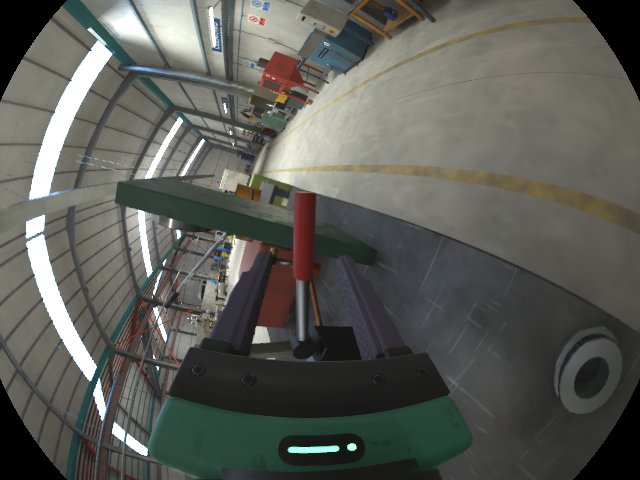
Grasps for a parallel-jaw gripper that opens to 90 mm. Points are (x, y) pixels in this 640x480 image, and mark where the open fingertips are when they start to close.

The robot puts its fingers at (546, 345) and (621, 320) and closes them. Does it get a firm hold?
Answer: No

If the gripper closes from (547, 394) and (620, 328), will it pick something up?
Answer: Yes

